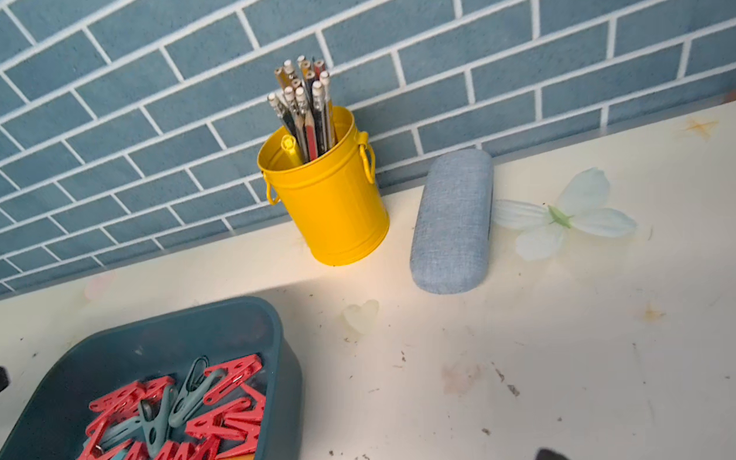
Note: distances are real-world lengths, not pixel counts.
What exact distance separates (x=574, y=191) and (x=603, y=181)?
26 millimetres

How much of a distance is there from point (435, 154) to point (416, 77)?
0.302ft

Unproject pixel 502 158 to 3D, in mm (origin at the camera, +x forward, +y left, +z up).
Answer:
(453, -145, 71)

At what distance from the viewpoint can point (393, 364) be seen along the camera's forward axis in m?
0.315

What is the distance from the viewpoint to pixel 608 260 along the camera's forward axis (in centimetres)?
32.4

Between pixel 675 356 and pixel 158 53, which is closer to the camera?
pixel 675 356

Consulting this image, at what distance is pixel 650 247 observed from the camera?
1.055ft

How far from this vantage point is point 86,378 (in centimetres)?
35.9

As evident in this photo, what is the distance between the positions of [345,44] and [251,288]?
258 mm

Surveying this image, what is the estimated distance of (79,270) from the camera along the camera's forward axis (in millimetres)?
611

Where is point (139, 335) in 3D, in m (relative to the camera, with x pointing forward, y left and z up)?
(0.351, 0.217, -0.093)

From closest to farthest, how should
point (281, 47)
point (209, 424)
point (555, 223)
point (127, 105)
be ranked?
point (209, 424) → point (555, 223) → point (281, 47) → point (127, 105)

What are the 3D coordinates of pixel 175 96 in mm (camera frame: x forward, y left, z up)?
(425, 214, 138)

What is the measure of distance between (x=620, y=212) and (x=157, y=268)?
0.531 metres

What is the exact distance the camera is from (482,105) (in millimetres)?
440

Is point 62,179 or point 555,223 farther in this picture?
point 62,179

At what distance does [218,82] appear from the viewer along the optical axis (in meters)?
0.416

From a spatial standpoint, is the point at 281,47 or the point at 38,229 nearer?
the point at 281,47

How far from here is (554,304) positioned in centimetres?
31.1

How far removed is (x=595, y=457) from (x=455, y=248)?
0.156 meters

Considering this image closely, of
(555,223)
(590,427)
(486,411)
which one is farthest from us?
(555,223)

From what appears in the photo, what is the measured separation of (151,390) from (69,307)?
27.5 centimetres

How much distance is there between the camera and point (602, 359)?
0.900 ft
